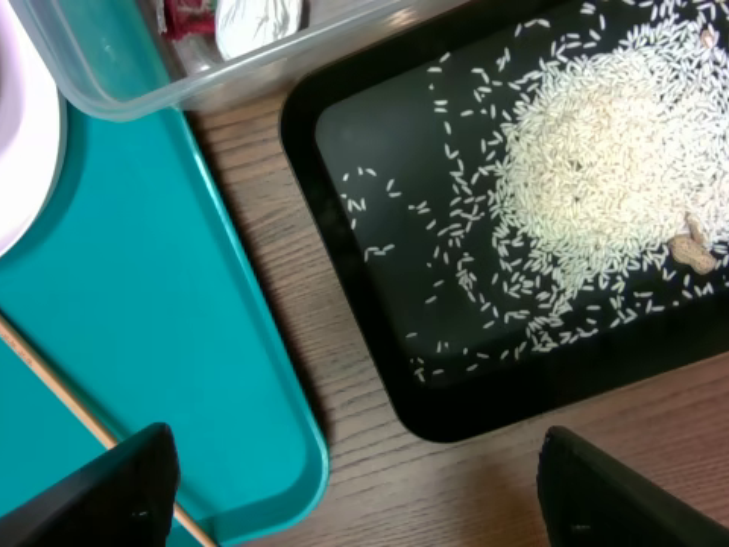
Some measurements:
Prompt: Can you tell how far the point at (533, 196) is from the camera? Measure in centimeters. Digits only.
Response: 25.3

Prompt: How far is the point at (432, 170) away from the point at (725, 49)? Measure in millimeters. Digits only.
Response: 149

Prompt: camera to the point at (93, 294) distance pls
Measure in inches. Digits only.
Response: 10.8

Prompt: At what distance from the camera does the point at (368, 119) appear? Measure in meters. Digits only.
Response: 0.248

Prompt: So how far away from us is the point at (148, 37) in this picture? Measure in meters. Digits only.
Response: 0.237

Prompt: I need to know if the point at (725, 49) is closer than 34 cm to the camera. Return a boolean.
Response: true

